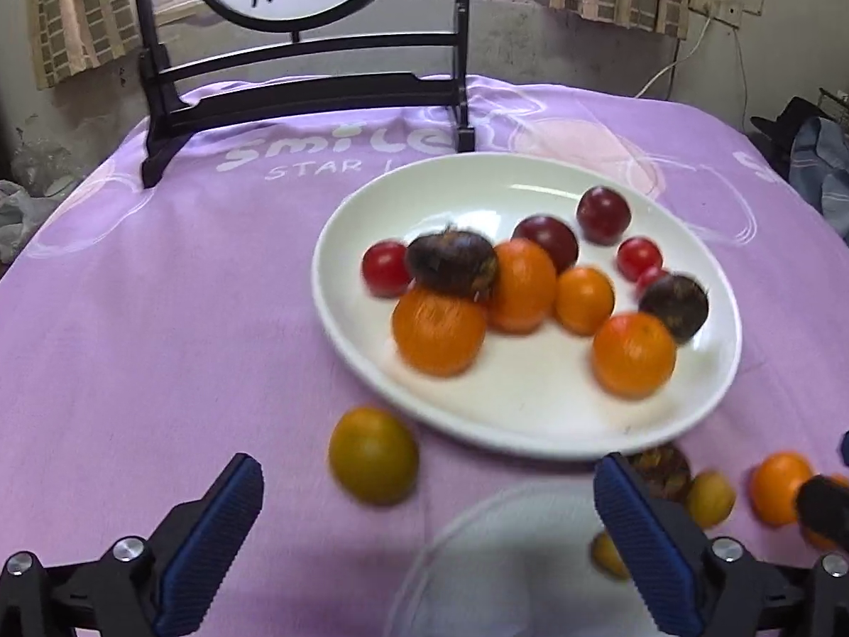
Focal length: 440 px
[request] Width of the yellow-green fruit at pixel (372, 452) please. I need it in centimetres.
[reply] Approximately 3.6cm.
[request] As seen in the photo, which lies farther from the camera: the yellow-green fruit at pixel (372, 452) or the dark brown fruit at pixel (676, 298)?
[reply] The dark brown fruit.
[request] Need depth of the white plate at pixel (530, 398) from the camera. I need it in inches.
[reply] Approximately 8.2in.
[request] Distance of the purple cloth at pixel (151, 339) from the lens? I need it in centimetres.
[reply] Approximately 23.6cm.
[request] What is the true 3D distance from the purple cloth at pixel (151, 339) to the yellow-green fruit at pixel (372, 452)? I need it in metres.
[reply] Approximately 0.174m.
